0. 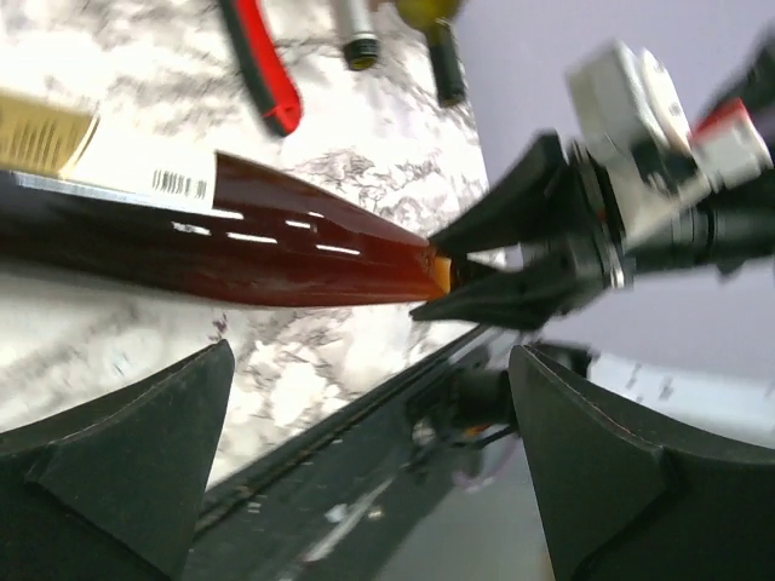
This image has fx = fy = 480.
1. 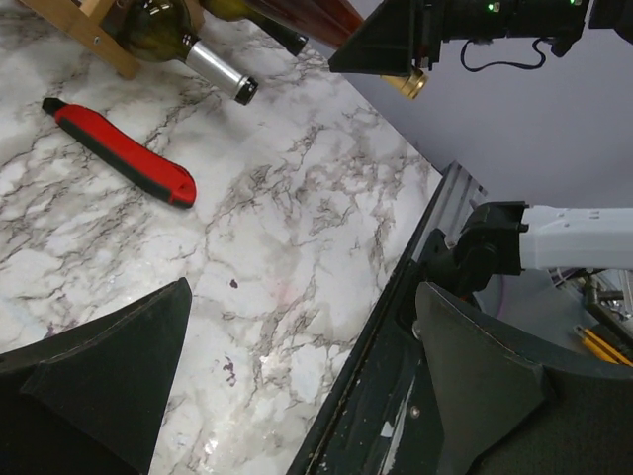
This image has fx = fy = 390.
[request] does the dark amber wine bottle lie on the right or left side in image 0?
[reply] left
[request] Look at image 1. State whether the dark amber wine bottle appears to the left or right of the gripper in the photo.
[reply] left
